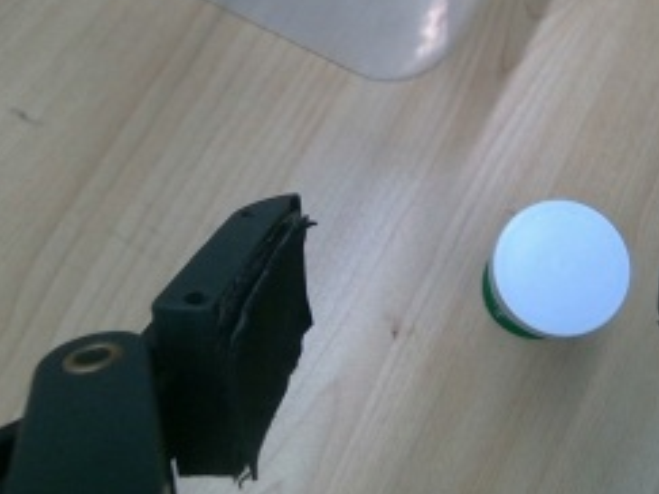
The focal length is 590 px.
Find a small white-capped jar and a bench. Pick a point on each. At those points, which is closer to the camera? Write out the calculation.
Small white-capped jar: pixel (554, 272), depth ≈ 17.1 cm
Bench: pixel (23, 80), depth ≈ 25.0 cm
Compare the depths: 17.1 < 25.0
Closer: small white-capped jar
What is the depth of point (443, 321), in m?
0.22
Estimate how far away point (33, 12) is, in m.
0.26
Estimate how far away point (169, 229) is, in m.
0.23
